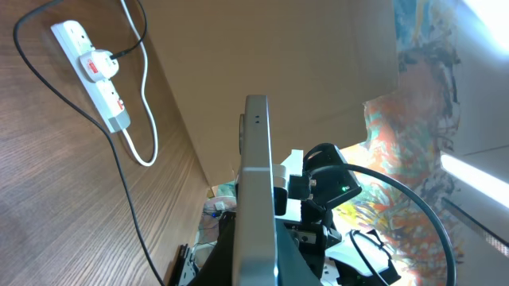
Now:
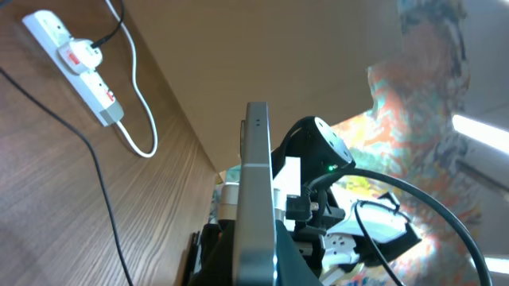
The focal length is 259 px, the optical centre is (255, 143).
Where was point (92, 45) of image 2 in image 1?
[111, 57]
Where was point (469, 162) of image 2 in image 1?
[455, 201]
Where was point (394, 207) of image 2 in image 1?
[379, 243]
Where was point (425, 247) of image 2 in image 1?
[407, 282]
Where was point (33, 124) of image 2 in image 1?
[48, 125]
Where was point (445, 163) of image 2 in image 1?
[432, 199]
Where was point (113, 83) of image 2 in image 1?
[124, 92]
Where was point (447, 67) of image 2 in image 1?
[439, 108]
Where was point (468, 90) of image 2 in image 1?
[458, 131]
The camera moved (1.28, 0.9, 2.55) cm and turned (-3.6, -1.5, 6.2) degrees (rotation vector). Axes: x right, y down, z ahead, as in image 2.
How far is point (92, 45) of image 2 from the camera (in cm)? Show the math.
In image 1: (111, 57)
Lens distortion: small
With the camera's turn undone = (111, 57) rotated by (3.6, 1.5, -6.2) degrees = (108, 56)
Parallax in x = 108 - 92 = 16 px
Pixels from centre = 108 - 255 = -147 px
Depth = (focal length × move right - pixels from centre × move ahead) / parallax = (259 × 1.28 - (-147) × 2.55) / 16 = (331.52 - (-374.85)) / 16 = 706.37 / 16 = 44.1 cm
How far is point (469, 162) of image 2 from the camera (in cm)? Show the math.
In image 1: (455, 201)
Lens distortion: small
With the camera's turn undone = (455, 201) rotated by (3.6, 1.5, -6.2) degrees = (468, 163)
Parallax in x = 468 - 469 = -1 px, too small to triangulate
Depth by eye ≈ 280.0 cm
